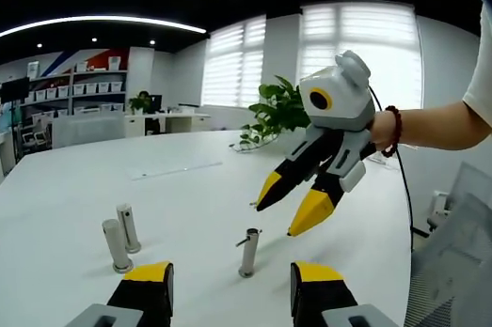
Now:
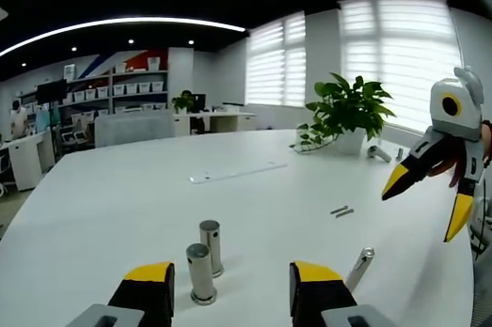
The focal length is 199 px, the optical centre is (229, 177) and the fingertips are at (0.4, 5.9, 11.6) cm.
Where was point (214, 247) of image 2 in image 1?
[129, 226]
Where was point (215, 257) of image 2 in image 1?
[132, 237]
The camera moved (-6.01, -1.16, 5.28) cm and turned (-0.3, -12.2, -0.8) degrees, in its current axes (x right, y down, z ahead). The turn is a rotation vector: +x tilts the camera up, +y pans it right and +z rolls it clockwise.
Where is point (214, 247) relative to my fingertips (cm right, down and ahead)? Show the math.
In image 1: (129, 226)
Lens distortion: too large to triangulate
Depth ≈ 18.7 cm
Right of the camera ≈ -1.4 cm
Down from the camera ≈ 6.9 cm
From the fingertips = (right, down, depth) − fingertips = (-1.4, 6.9, 18.7) − (0.4, 5.9, 11.6) = (-1.8, 1.0, 7.1) cm
Between the fingers? no
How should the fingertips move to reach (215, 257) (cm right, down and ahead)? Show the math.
In image 1: (132, 237)
Lens distortion: too large to triangulate
Depth ≈ 19.4 cm
Right of the camera ≈ -1.4 cm
Down from the camera ≈ 8.3 cm
From the fingertips = (right, down, depth) − fingertips = (-1.4, 8.3, 19.4) − (0.4, 5.9, 11.6) = (-1.8, 2.4, 7.8) cm
Between the fingers? no
